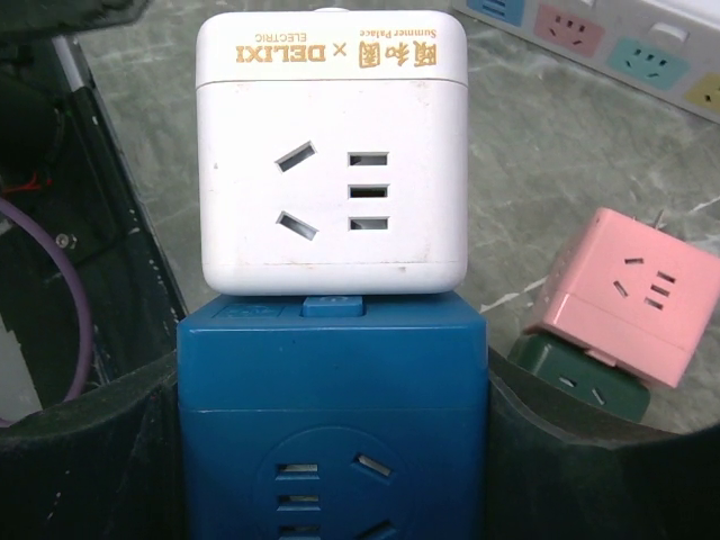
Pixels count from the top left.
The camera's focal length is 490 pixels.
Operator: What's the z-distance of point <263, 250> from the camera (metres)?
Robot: around 0.10 metres
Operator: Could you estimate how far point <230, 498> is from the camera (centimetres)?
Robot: around 9 centimetres
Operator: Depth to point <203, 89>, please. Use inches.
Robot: around 4 inches
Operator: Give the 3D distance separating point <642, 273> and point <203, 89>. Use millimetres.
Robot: around 191 millimetres
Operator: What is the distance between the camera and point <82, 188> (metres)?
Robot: around 0.33 metres
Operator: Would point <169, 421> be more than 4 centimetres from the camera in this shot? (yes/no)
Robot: yes
